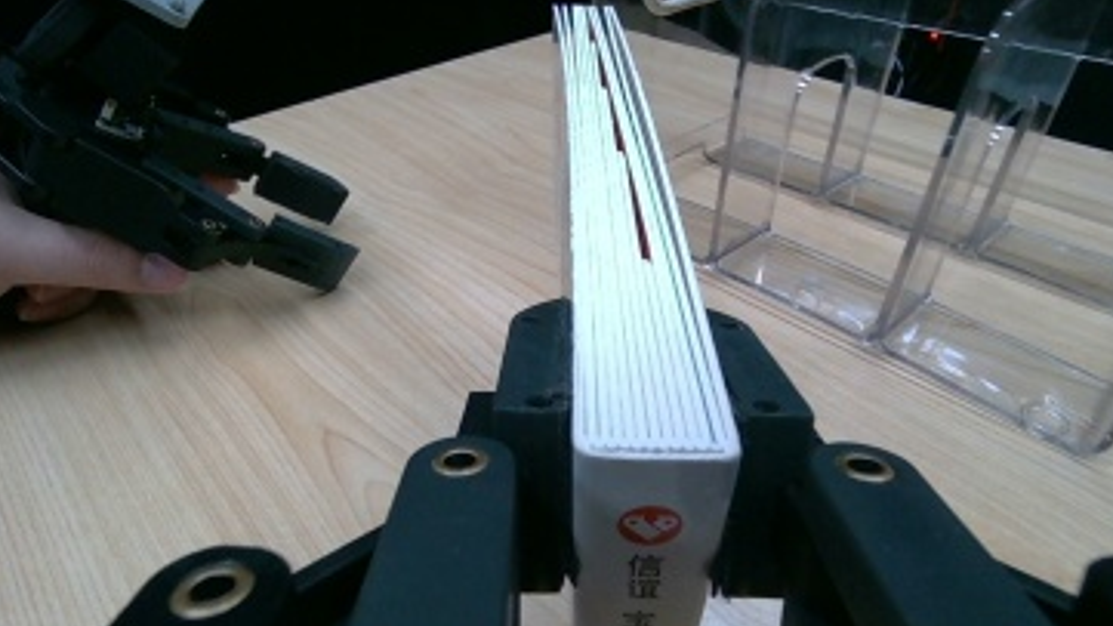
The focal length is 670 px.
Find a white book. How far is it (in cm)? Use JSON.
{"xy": [655, 436], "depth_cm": 7.0}
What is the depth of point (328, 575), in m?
0.066
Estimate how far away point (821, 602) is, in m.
0.070
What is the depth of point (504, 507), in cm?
6.5
